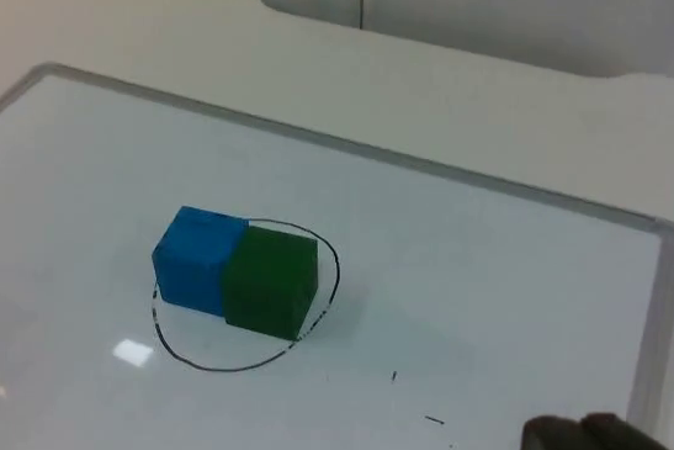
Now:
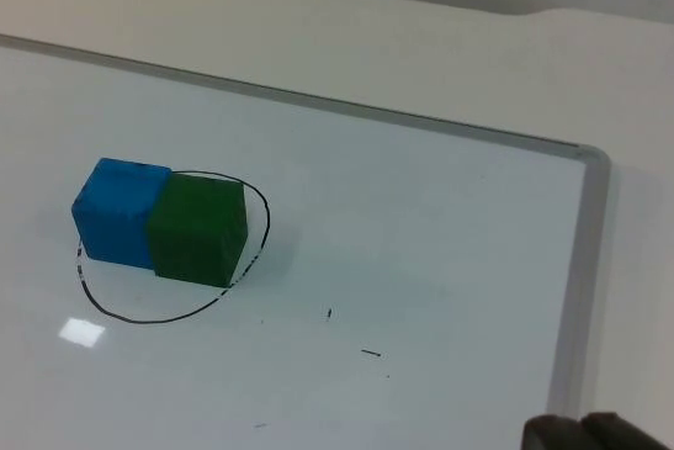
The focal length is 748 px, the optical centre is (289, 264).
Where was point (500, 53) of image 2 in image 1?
[578, 118]
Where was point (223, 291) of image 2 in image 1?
[291, 344]
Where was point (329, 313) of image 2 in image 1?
[394, 376]
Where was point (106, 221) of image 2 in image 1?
[184, 269]
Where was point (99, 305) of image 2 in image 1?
[170, 349]
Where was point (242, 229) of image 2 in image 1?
[312, 284]
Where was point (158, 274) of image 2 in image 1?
[228, 322]
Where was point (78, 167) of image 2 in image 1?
[157, 209]
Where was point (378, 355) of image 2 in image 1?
[442, 423]
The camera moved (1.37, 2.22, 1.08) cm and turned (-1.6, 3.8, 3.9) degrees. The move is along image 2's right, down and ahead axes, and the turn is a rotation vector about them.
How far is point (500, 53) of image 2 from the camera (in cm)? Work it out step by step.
Match in image 1: (578, 118)
Lens distortion: small
Corrected for the turn = (578, 118) rotated by (1.6, -3.8, -3.9) degrees = (513, 82)
Parallax in y = 82 − 53 = 29 px
Pixels from centre = 82 − 264 = -182 px
Depth = (focal length × move down − pixels from centre × move ahead) / parallax = (748 × 2.22 − (-182) × 1.08) / 29 = (1660.56 − (-196.56)) / 29 = 1857.12 / 29 = 64.0 cm
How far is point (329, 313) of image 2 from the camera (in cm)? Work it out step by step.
Match in image 1: (394, 376)
Lens distortion: small
Corrected for the turn = (394, 376) rotated by (1.6, -3.8, -3.9) degrees = (350, 348)
Parallax in y = 348 − 313 = 35 px
Pixels from centre = 348 − 264 = 84 px
Depth = (focal length × move down − pixels from centre × move ahead) / parallax = (748 × 2.22 − 84 × 1.08) / 35 = (1660.56 − 90.72) / 35 = 1569.84 / 35 = 44.9 cm
